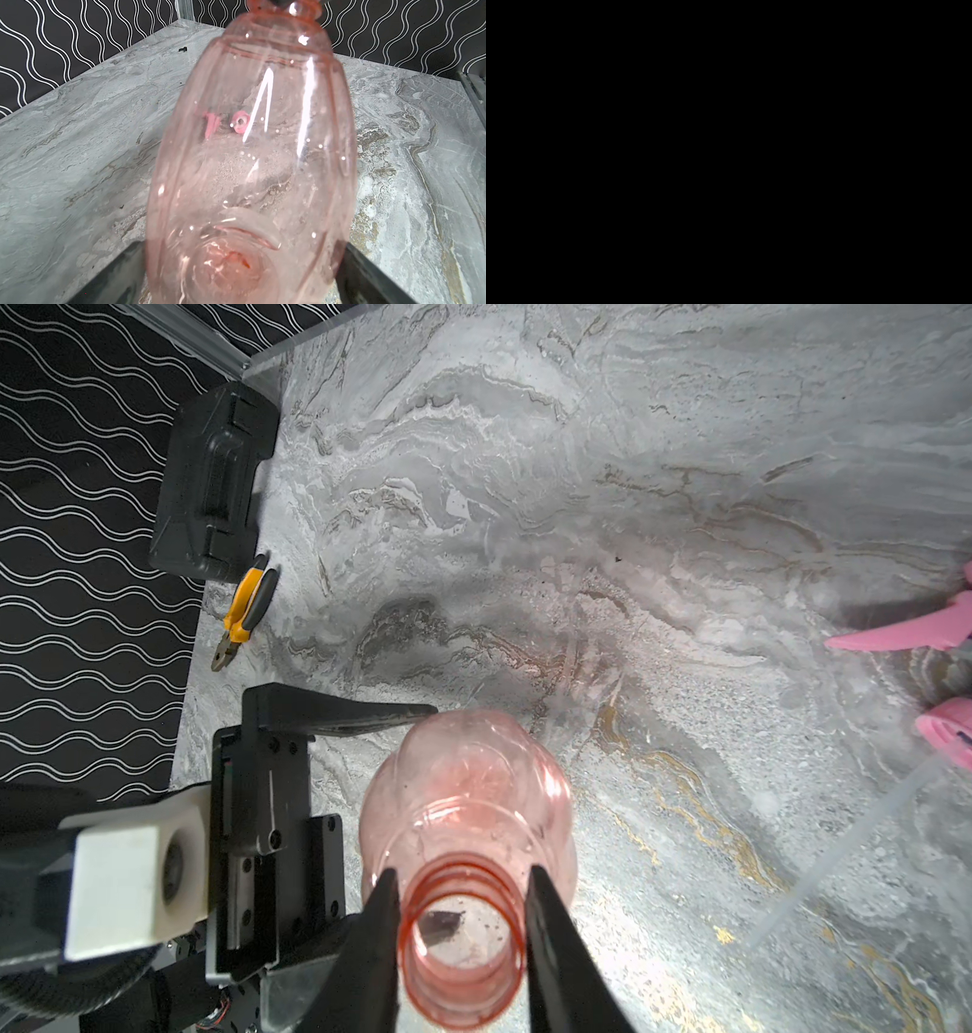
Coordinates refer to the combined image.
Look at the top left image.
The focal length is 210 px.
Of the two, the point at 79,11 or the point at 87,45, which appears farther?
the point at 87,45

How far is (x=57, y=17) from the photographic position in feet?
1.154

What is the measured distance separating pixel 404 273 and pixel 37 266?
0.343 meters

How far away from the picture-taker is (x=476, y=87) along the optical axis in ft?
1.400

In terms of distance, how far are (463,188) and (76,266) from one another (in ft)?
1.466

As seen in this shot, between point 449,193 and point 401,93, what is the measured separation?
208 millimetres

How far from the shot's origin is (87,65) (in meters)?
0.421

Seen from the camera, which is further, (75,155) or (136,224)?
(75,155)

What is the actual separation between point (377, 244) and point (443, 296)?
0.060 meters

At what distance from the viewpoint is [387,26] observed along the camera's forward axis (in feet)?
1.505

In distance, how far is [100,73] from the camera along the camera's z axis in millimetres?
391

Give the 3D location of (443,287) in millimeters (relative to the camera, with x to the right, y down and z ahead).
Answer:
(189, 118, 209)

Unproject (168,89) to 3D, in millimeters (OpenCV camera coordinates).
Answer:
(-134, -108, 373)

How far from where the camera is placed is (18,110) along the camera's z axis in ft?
1.047

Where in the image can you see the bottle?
(250, 152)

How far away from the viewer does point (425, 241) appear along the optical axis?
234 mm

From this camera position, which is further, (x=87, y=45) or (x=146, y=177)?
(x=87, y=45)

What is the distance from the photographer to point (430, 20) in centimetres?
42.4
